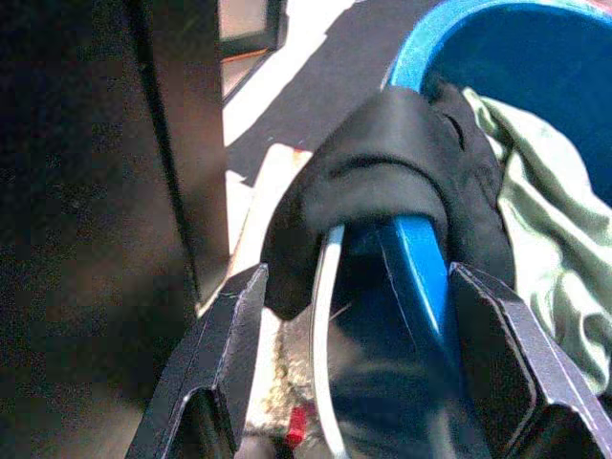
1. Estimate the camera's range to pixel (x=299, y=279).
~15.4 cm
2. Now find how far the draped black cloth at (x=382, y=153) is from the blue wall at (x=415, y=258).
~3.7 cm
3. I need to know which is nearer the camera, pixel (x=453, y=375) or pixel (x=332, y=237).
pixel (x=453, y=375)
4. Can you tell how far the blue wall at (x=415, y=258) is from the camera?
~11.2 cm
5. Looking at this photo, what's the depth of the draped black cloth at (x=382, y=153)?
~12.6 cm
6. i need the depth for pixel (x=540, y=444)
~7.0 cm
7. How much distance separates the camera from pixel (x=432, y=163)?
~13.0 cm
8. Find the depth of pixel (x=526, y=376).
~7.0 cm
